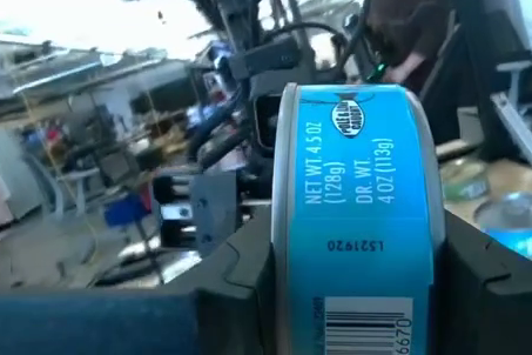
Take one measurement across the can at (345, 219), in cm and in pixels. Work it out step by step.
Actual span ≈ 3.4 cm
Endpoints: (273, 219), (443, 219)
Span in pixels = 443 - 273 = 170 px
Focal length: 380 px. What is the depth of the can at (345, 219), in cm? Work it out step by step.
Depth = focal length * actual span / span in pixels = 380 * 3.4 / 170 = 7.6 cm
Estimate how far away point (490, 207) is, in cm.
44.0
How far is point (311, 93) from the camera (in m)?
0.092
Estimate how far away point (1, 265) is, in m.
3.402
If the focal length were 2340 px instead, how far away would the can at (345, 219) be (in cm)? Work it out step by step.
Depth = focal length * actual span / span in pixels = 2340 * 3.4 / 170 = 46.8 cm
